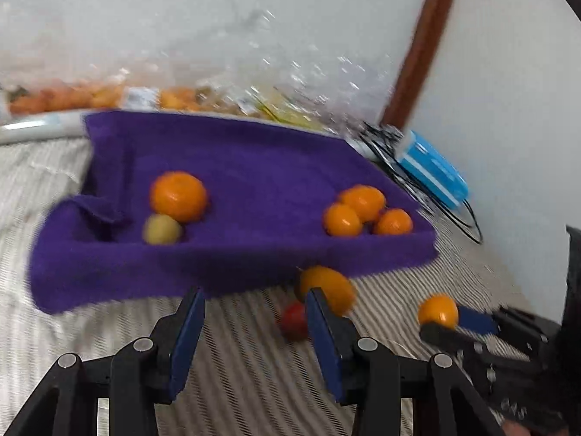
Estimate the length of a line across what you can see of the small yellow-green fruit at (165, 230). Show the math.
Physical size ≈ 2.5 cm
Edge pixels: (143, 227), (181, 233)
Size in the image = sqrt((181 - 143)^2 + (233 - 227)^2) = 38 px
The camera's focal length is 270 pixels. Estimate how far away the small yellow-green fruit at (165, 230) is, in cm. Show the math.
Distance = focal length * physical size / size in the image = 270 * 2.5 / 38 = 17.8 cm
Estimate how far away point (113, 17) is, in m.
0.26
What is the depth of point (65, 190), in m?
0.19
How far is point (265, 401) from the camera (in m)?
0.12
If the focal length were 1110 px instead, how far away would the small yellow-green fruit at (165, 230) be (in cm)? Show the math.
Distance = focal length * physical size / size in the image = 1110 * 2.5 / 38 = 73.0 cm
